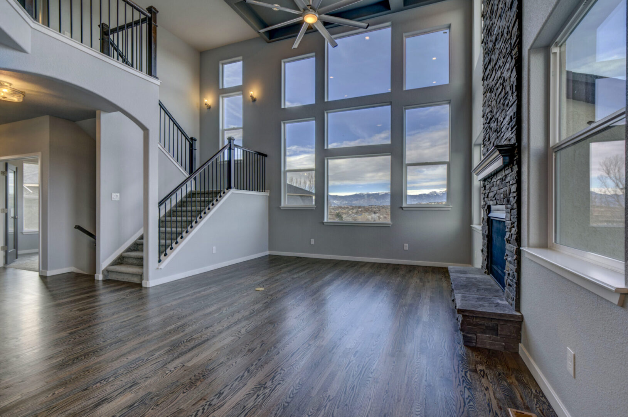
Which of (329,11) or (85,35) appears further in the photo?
(85,35)

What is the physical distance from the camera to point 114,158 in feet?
15.8

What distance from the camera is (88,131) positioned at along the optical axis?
5234 millimetres

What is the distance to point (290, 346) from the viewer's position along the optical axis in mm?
2367

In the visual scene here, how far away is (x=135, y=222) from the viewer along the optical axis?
207 inches

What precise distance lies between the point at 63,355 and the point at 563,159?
3721mm

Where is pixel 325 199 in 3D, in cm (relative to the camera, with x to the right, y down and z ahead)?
(26, -19, 641)

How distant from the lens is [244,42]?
7270 mm

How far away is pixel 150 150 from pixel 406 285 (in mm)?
4089

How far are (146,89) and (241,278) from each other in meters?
3.02

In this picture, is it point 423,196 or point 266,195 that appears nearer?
point 423,196

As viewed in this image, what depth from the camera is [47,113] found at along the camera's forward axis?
469 centimetres

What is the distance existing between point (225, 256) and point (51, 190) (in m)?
2.98

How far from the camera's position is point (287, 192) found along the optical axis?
6.82 meters

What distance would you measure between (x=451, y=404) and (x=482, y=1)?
5157mm

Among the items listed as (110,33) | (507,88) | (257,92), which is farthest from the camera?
(257,92)

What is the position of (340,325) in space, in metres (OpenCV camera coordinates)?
(0.25, 1.10, 2.81)

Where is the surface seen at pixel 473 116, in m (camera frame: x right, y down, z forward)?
(2.71, -1.55, 5.03)

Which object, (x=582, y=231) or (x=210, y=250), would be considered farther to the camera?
(x=210, y=250)

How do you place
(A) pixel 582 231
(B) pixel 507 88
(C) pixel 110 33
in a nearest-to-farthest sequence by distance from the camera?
(A) pixel 582 231
(B) pixel 507 88
(C) pixel 110 33

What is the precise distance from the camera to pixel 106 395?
1729mm

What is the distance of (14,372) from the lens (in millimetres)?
1981

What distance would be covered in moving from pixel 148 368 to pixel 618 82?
3.08 metres
